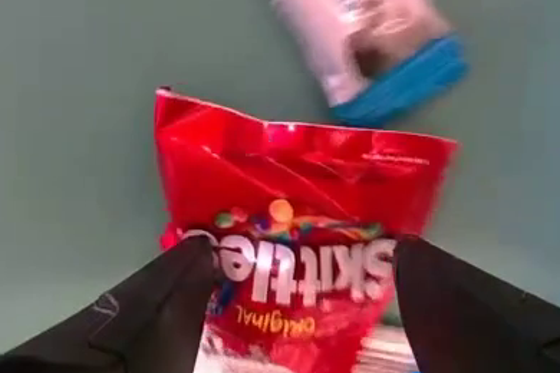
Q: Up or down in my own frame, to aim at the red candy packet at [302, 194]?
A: Up.
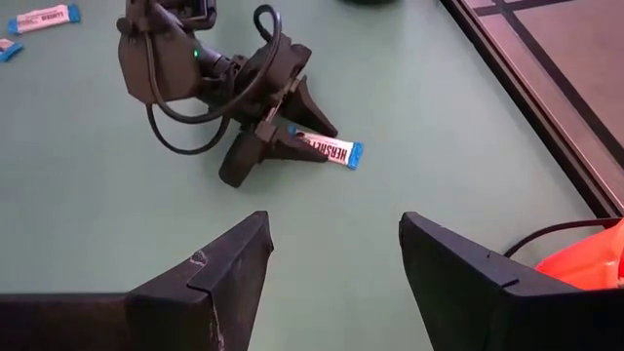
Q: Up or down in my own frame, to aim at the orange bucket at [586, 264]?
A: Down.
